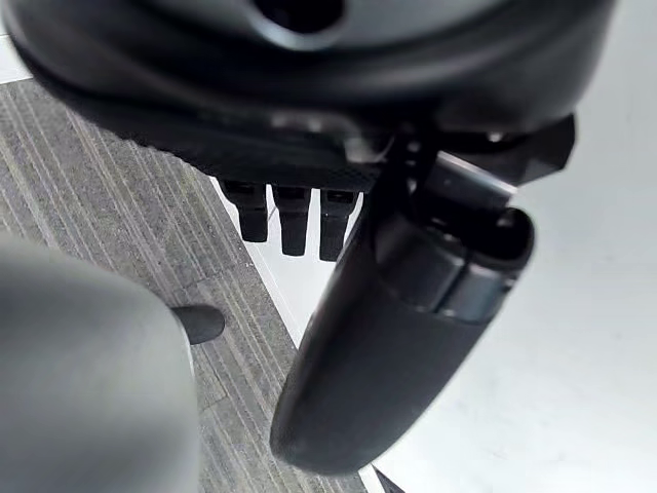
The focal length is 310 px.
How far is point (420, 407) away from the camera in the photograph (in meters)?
0.068

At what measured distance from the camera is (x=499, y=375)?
0.211 m

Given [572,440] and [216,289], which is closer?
[572,440]

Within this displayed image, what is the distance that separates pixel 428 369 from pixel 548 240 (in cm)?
12.3

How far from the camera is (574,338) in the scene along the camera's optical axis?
6.32 inches

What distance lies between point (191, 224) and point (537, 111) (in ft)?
2.154

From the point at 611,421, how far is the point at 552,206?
123 millimetres

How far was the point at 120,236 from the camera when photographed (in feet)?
2.071

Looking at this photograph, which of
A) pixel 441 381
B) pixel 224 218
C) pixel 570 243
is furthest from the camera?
pixel 224 218

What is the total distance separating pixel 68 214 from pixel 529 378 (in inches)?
32.04

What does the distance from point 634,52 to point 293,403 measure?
6.04 inches

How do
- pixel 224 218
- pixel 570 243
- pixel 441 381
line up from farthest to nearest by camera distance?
pixel 224 218, pixel 570 243, pixel 441 381

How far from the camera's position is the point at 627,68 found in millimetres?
104

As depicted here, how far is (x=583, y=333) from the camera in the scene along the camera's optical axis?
0.156 metres

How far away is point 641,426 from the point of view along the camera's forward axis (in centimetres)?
15.3

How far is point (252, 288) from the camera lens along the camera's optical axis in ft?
2.072

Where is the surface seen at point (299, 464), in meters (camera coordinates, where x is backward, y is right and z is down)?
(-0.073, -0.010, 0.048)

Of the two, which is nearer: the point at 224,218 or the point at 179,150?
the point at 179,150

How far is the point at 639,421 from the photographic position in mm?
153

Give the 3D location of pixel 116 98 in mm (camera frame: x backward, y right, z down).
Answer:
(-52, -37, -27)

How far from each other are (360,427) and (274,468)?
2.517 feet

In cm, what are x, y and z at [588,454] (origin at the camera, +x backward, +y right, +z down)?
(-18.4, 14.8, 11.7)
